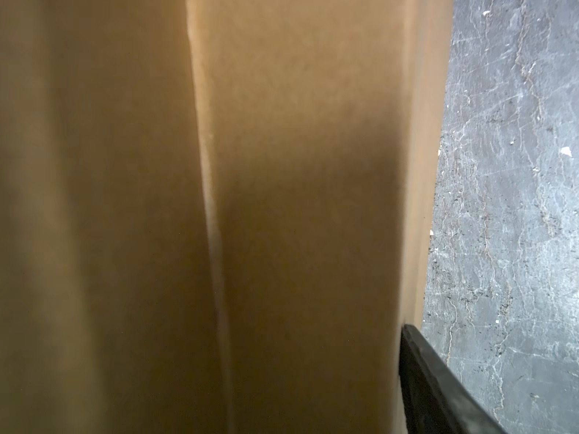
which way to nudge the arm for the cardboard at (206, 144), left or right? left
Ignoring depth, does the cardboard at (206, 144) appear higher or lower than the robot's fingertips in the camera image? higher
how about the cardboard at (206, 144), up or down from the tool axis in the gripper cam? up
